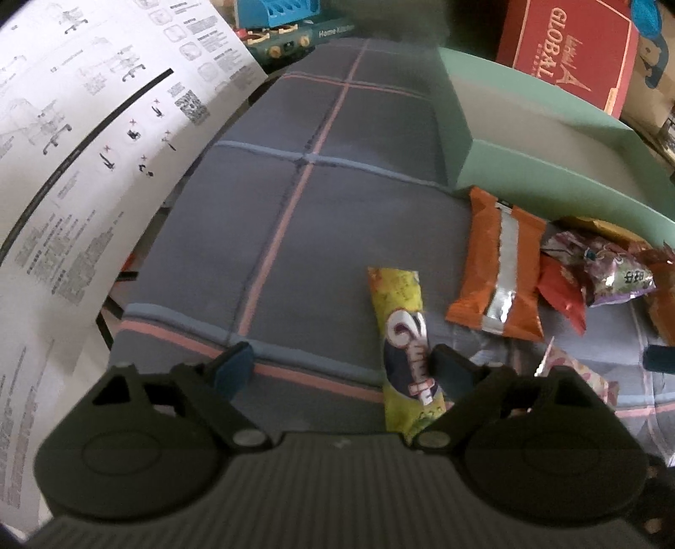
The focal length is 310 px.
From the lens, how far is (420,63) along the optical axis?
1.360 feet

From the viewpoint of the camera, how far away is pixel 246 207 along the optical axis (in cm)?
22.0

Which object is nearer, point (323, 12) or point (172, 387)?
point (172, 387)

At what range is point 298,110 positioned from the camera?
0.985ft

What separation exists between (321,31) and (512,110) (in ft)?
1.993

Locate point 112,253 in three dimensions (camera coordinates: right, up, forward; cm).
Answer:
(-22.1, 1.6, 24.3)

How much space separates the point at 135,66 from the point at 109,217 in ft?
0.668

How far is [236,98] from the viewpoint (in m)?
0.426

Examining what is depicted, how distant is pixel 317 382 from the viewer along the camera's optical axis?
158mm

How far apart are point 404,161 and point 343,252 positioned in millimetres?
116

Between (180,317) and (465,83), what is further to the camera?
(465,83)

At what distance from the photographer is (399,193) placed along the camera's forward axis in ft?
0.784

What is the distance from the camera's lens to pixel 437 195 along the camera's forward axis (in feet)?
0.791

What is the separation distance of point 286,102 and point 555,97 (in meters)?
0.386

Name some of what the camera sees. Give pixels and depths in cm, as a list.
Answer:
- yellow-green snack stick (401,330): 13.4 cm
- purple wrapper (608,270): 15.5 cm
- printed sheet (85,148): 22.1 cm
- open mint-green box (527,186): 21.9 cm
- orange packet (494,262): 18.6 cm

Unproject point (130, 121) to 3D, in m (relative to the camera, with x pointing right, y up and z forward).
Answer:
(-0.237, 0.168, 0.266)

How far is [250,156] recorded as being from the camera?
0.831 ft

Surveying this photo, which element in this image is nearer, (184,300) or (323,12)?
(184,300)
